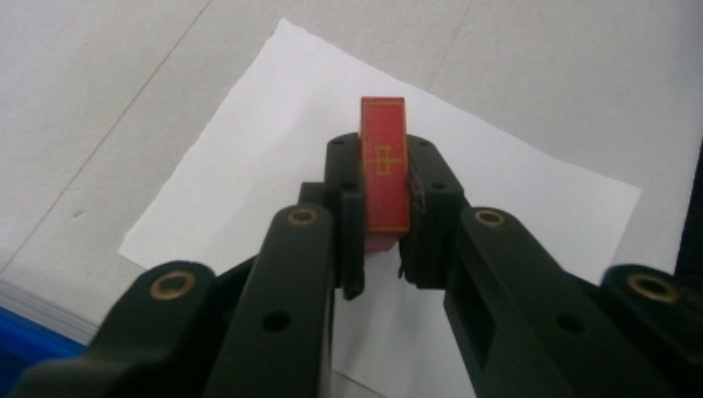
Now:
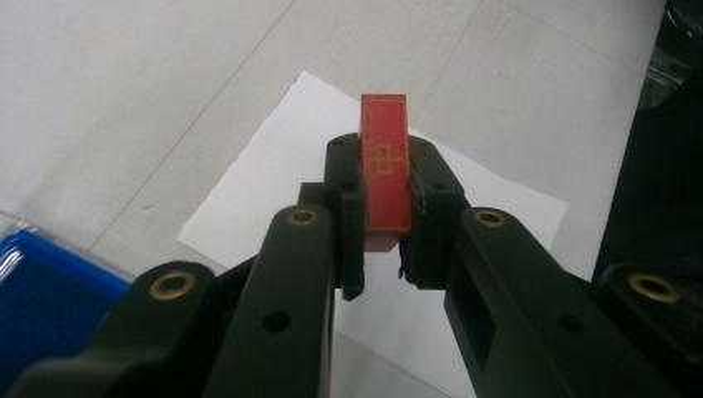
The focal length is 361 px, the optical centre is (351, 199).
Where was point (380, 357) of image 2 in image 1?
out of view
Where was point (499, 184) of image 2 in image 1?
[546, 162]
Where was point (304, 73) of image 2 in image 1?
[283, 23]
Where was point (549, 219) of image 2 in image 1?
[613, 206]
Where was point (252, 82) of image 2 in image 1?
[214, 37]
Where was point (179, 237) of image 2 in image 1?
[121, 252]
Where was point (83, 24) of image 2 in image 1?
out of view
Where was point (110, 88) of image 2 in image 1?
[20, 53]
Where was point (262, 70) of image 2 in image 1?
[227, 21]
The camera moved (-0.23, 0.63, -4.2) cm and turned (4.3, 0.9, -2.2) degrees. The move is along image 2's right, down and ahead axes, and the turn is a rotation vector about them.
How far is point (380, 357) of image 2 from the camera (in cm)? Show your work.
Same point in image 1: out of view, so can't triangulate
Depth by eye ≈ 14.6 cm
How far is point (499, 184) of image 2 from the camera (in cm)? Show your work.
Same point in image 1: (546, 162)
Lens distortion: small
Without the rotation = (546, 162) rotated by (-4.3, -0.9, 2.2) degrees = (539, 197)
Shift in x = 539 - 499 = 40 px
Pixels from centre = 539 - 351 = 188 px
Depth = (focal length * move right - pixels from centre * move ahead) / shift = (361 * (-0.23) - 188 * (-4.2)) / 40 = (-83.03 - (-789.6)) / 40 = 706.57 / 40 = 17.7 cm
